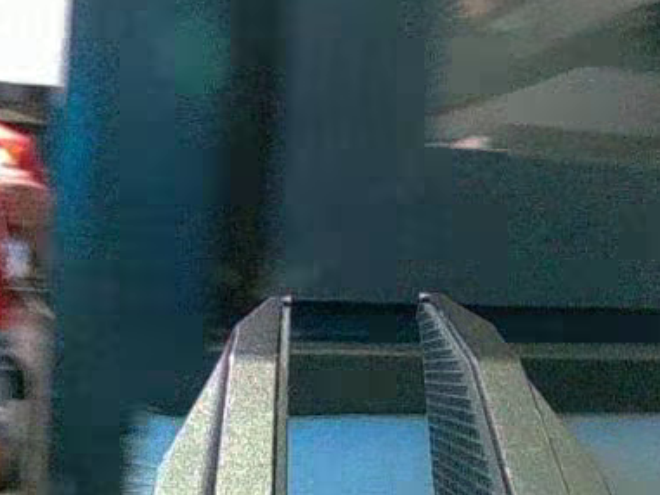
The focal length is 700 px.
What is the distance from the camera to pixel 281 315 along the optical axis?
0.330 feet

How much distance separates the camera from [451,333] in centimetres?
9.6

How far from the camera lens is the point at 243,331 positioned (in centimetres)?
9.3

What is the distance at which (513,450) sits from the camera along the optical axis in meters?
0.075

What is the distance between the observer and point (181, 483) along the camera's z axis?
0.236ft

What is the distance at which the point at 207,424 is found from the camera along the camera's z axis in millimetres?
78

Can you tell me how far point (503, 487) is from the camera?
0.072 m

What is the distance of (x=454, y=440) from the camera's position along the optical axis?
87 mm
